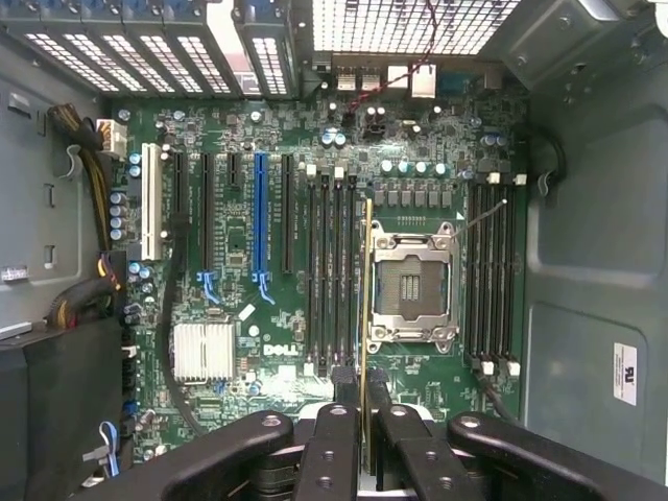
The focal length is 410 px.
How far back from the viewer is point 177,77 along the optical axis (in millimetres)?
274

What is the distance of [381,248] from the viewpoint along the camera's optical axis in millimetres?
316

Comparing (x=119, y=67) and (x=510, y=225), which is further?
(x=510, y=225)

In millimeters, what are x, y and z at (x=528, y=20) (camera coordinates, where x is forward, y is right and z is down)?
(220, 106, -128)

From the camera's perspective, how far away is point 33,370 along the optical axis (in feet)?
0.677

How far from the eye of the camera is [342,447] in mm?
90

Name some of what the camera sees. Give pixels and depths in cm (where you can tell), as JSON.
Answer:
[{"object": "bare processor socket", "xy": [412, 287], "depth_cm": 31.9}, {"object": "ram", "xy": [366, 313]}]

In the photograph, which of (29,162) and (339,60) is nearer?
(29,162)

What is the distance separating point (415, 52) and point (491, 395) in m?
0.248

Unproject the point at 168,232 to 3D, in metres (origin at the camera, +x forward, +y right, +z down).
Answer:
(0.306, -0.123, -0.017)

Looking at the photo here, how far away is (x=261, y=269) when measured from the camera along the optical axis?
0.312 m

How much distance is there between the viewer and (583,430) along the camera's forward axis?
0.253m

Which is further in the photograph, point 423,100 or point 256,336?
point 256,336

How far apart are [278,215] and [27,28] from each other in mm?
180

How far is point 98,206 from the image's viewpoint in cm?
30.2

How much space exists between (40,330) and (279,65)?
0.213 metres

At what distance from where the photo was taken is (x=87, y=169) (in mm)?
291

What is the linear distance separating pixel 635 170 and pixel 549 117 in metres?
0.096
